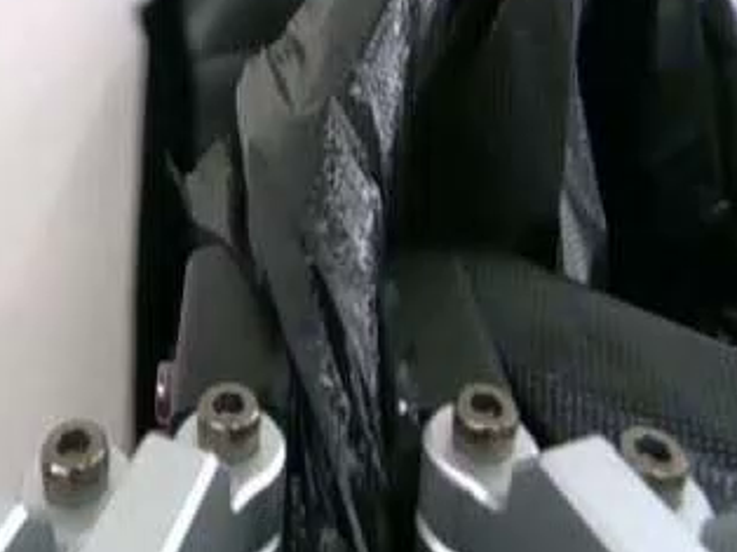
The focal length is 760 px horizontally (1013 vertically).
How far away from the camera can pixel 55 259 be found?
405mm

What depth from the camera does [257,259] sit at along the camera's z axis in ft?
0.358

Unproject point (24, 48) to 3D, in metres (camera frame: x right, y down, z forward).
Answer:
(-0.175, -0.087, 0.363)

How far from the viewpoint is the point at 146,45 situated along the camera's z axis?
41.0 centimetres

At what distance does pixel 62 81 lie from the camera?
38.1cm

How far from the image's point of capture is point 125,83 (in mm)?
407

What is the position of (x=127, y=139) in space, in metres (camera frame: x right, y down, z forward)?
(-0.137, -0.058, 0.417)

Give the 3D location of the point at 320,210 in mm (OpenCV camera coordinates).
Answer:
(-7, -7, 108)

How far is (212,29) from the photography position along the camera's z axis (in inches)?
15.56

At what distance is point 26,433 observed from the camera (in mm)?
422

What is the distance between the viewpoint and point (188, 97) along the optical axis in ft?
1.335

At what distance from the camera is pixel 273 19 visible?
410mm
